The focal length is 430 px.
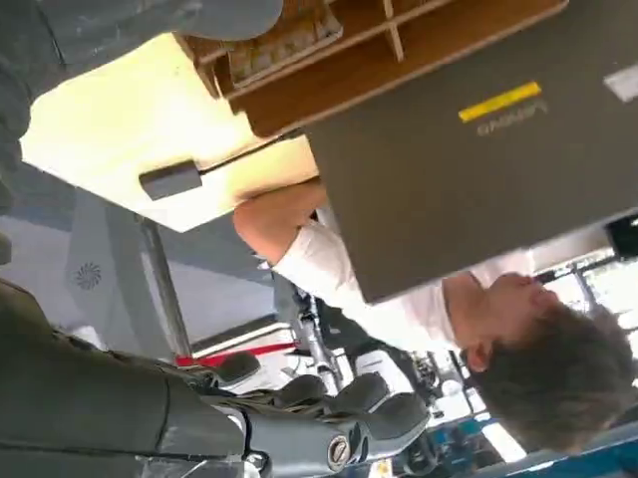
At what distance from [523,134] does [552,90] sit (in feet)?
0.180

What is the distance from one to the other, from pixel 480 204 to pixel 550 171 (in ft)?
0.202

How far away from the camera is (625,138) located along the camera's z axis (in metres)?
0.352

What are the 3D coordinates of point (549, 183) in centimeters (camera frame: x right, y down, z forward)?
(18.6, -4.5, 35.3)

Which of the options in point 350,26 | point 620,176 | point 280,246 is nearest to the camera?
point 350,26

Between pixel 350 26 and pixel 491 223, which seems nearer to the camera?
pixel 350 26

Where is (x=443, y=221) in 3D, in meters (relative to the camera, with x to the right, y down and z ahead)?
(0.104, -0.014, 0.365)

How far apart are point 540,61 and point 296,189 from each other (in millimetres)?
427

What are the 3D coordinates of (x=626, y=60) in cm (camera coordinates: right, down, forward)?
(26.9, -15.7, 38.3)

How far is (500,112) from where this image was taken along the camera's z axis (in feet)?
1.301

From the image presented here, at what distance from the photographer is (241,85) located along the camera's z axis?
20.3cm

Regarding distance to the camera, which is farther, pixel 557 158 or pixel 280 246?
pixel 280 246

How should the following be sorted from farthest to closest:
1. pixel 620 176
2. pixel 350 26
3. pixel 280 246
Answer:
pixel 280 246 > pixel 620 176 > pixel 350 26

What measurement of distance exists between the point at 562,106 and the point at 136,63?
38.3 centimetres

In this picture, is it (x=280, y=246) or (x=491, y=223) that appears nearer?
(x=491, y=223)

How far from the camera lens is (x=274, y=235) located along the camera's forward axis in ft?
2.326

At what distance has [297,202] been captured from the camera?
0.735 meters

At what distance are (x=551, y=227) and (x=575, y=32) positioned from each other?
8.29 inches

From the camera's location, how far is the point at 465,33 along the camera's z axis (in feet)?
0.790

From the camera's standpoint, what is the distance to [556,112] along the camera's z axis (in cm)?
38.0

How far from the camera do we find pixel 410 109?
42.8cm

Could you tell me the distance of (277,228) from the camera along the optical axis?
2.337ft
